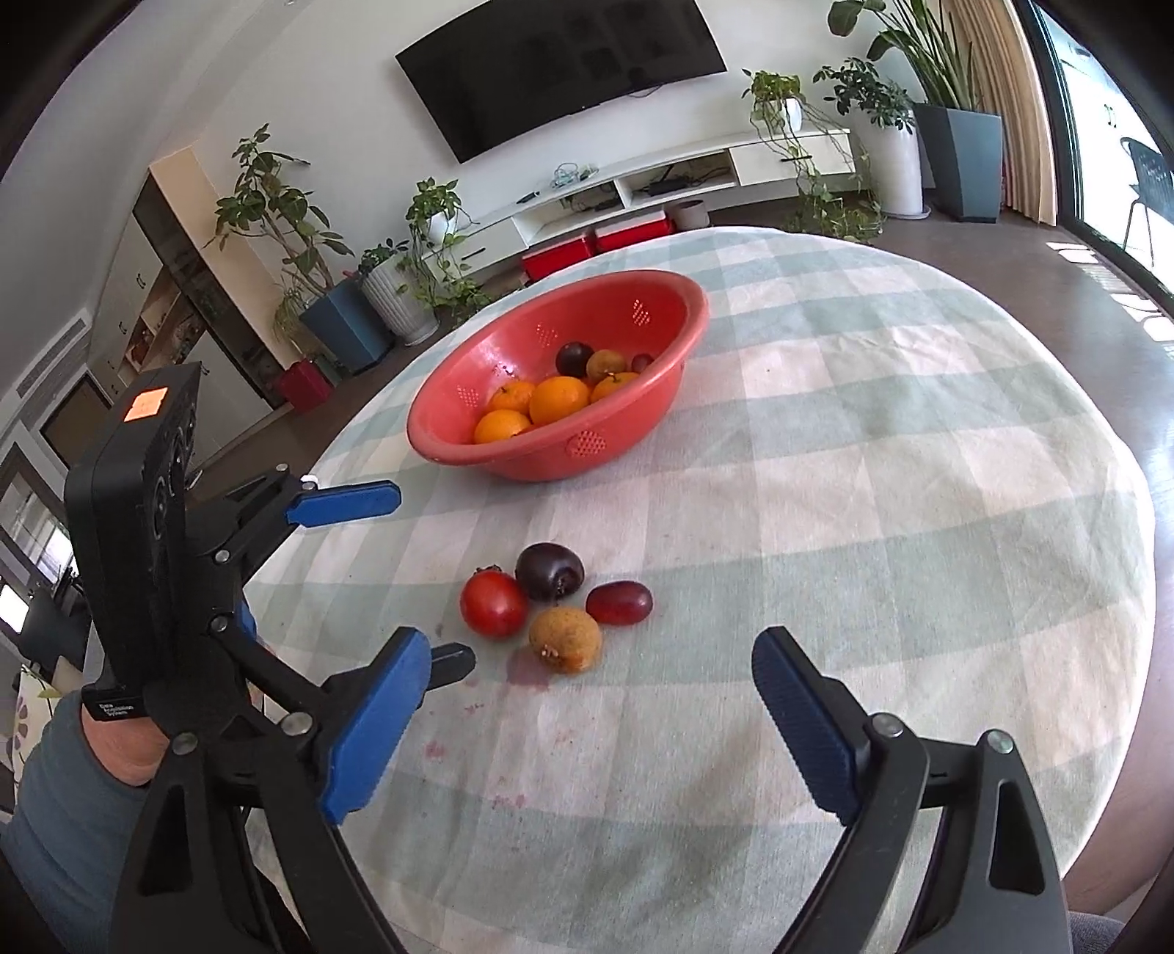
How is the dark plum positioned relative to the camera? Give its x, y, z in m, where the axes are x right, y down, z forward.
(-0.017, 0.026, 0.188)
Report x, y, z in m for the red grape, relative to the camera, with axes x right, y down, z forward.
(0.012, 0.037, 0.174)
